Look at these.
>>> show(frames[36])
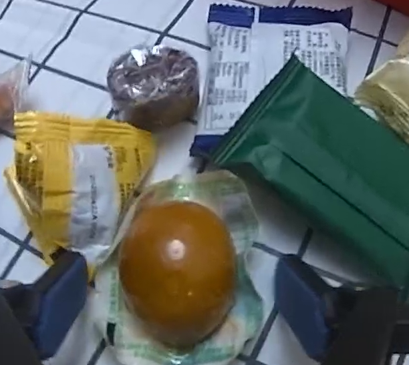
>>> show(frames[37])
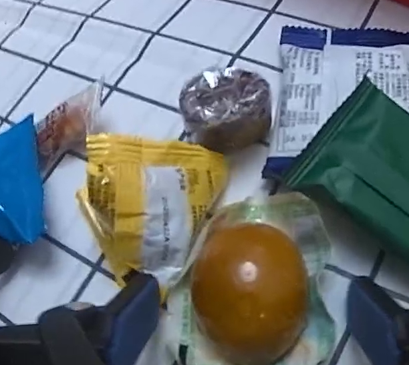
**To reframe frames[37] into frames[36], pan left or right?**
right

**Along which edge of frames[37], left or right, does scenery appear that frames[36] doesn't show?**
left

